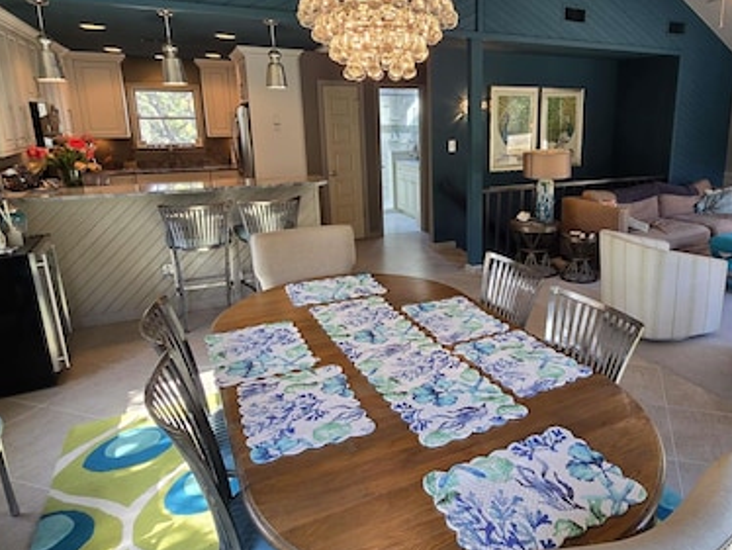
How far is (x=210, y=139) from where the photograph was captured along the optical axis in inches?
323

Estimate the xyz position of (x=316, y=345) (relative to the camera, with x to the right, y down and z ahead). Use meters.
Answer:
(-0.17, 0.27, 2.13)

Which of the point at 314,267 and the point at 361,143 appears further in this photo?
the point at 361,143

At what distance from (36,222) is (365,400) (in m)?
3.69

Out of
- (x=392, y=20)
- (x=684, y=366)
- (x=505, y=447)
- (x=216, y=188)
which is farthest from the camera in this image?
(x=216, y=188)

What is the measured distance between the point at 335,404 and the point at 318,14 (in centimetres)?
156

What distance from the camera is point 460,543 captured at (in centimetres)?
111

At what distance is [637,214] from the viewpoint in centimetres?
561

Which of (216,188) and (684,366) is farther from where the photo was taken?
(216,188)

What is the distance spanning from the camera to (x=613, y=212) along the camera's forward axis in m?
4.92

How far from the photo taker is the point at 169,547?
2.28m

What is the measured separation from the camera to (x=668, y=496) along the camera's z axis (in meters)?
2.15

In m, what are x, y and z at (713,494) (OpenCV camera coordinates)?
(0.63, 0.40, 0.86)

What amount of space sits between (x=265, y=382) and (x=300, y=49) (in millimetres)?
5007

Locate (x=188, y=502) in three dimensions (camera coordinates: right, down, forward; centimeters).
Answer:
(-72, 97, 251)

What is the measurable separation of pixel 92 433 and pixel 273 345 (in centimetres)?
154

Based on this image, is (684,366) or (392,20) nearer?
(392,20)

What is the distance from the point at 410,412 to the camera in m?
1.61

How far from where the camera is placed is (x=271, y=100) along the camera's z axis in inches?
233

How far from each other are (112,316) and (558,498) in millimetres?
4388

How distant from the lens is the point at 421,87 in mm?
6384

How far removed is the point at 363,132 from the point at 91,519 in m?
5.34

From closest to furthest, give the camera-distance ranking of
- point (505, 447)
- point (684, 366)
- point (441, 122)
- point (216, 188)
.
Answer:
point (505, 447) < point (684, 366) < point (216, 188) < point (441, 122)
